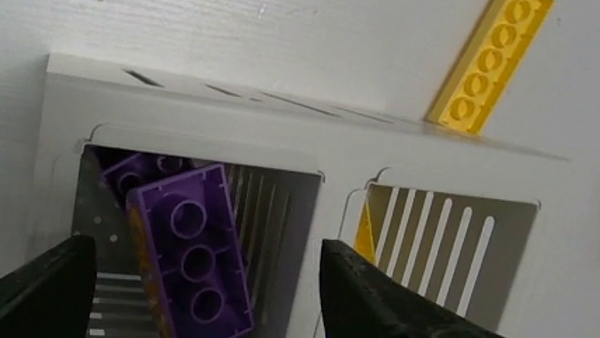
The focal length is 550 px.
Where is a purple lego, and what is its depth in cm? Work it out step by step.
Position in the image: (181, 215)
Edges: (141, 276), (240, 254)
Apparent span = √((240 - 141)² + (276 - 254)²) = 101 px
True span ≈ 3.5 cm
Depth = focal length · true span / apparent span = 550 · 3.5 / 101 = 19.1 cm
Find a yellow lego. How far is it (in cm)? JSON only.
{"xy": [517, 11], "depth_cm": 32.2}
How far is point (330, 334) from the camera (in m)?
0.132
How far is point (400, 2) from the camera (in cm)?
30.6
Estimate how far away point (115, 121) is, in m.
0.150
